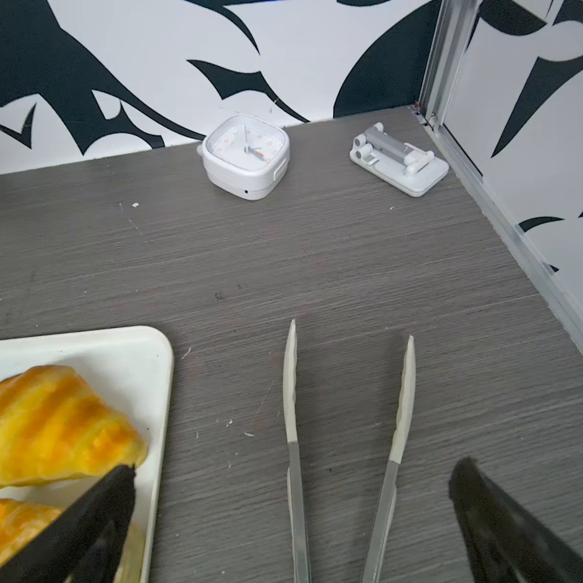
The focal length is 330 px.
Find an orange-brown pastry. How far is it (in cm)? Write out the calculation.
Position in the image: (36, 428)
Endpoints: (40, 366), (56, 480)
Size in the image = sqrt((56 - 40)**2 + (480 - 366)**2) = 115 px
Physical size ~ 7.7 cm
Distance = focal length * physical size / size in the image = 330 * 7.7 / 115 = 22.1 cm
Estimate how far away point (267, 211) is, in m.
0.380
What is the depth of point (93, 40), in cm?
39.0
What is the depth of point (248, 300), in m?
0.315
